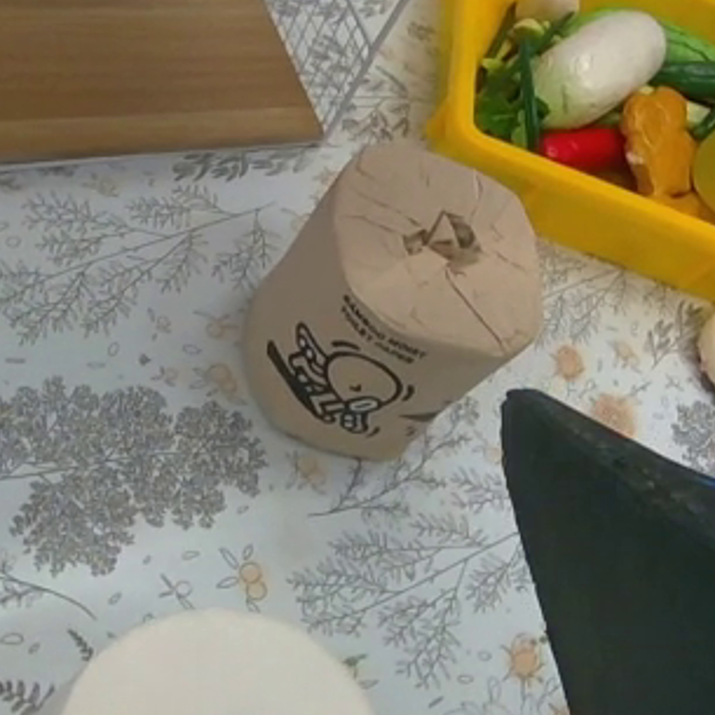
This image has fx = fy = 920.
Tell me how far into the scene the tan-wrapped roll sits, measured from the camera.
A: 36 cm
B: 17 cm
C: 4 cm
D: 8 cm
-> A
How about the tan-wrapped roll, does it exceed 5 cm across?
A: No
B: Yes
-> B
